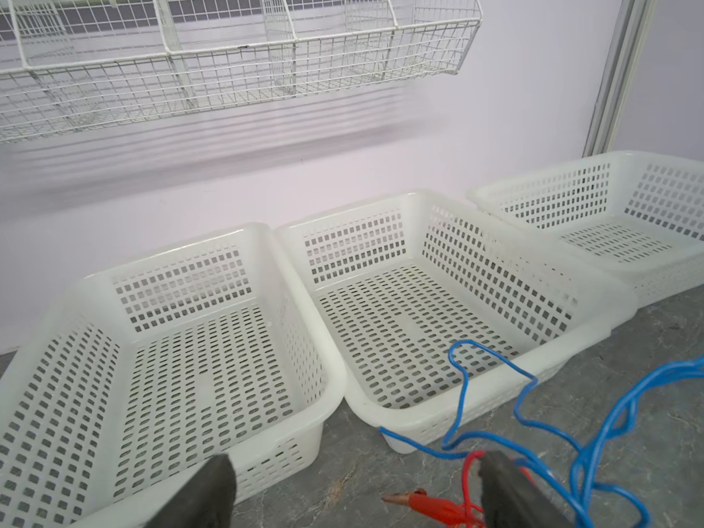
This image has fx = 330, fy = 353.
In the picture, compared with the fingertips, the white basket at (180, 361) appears higher.
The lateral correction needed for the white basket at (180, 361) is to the left.
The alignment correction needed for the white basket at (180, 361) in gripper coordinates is 21.1 cm left and 17.7 cm down.
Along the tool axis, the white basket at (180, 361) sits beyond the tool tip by 27.4 cm.
